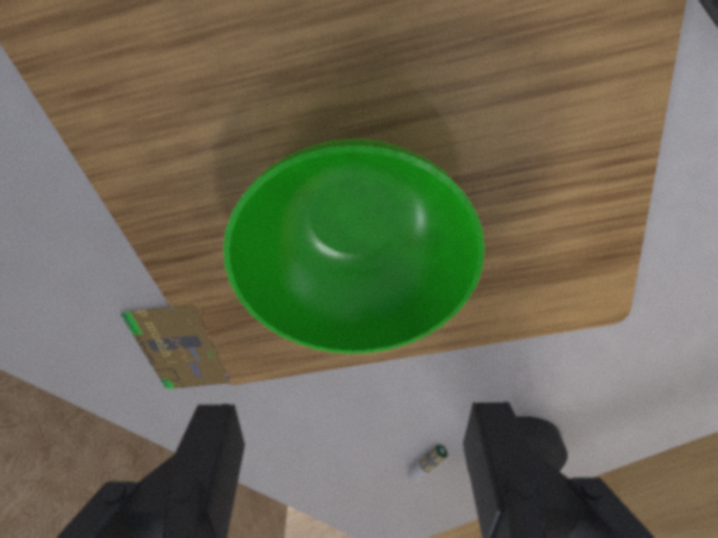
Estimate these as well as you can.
The battery sideways from the fingers: how far? Use a full sentence.
The left-right offset of the battery with respect to the end effector is 6.7cm to the right.
Report the distance the surface at (86, 41) lies ahead of the fingertips along the gripper's heading. Use a full sentence.
The fingertips would draw level with the surface at (86, 41) after a forward move of 16.6cm.
Is the surface at (557, 187) beyond where the jaws end up after a 8.8cm advance along their pointing direction? Yes or no?
yes
